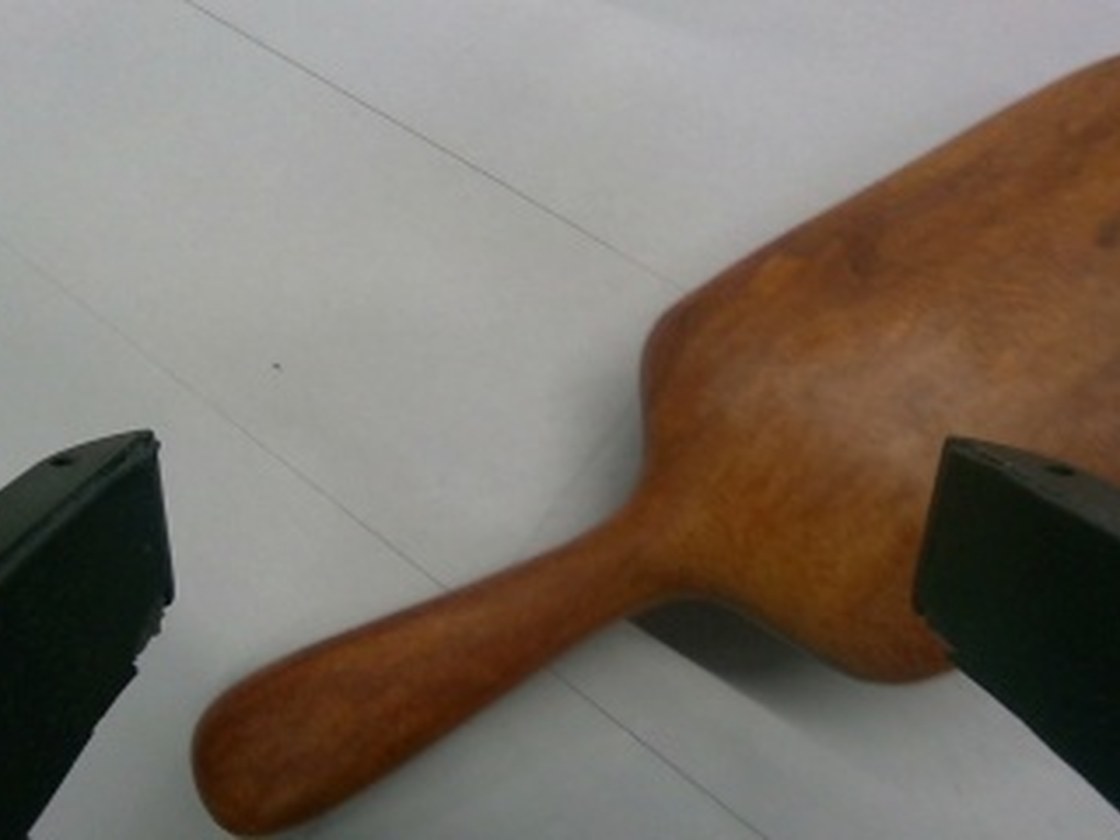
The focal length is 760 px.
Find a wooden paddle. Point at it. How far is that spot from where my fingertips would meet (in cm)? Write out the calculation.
Where the fingertips would meet: pixel (527, 463), depth ≈ 11.2 cm
Wooden paddle: pixel (848, 435), depth ≈ 13.0 cm
Forward = object depth - fingertip depth = 13.0 - 11.2 = 1.8 cm
Right of the fingertips ≈ 5.7 cm
Down from the fingertips ≈ -0.4 cm
Total distance = sqrt(forward^2 + right^2 + down^2) = sqrt(1.8^2 + 5.7^2 + (-0.4)^2) = 6.0 cm
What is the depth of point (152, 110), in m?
0.220
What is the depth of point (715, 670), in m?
0.159
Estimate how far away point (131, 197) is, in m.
0.210
